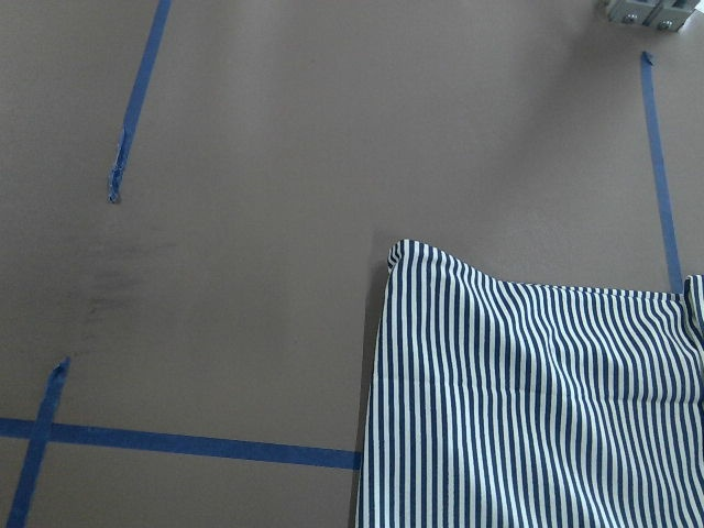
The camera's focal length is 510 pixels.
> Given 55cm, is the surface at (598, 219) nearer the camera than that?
Yes
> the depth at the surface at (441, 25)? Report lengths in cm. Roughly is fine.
Its depth is about 42cm.
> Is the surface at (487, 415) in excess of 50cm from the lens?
No
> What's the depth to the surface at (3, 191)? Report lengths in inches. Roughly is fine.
It's roughly 13in from the lens.
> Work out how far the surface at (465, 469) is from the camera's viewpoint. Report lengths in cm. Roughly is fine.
It's about 30cm away.
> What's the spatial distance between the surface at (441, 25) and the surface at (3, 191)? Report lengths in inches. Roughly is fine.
14in
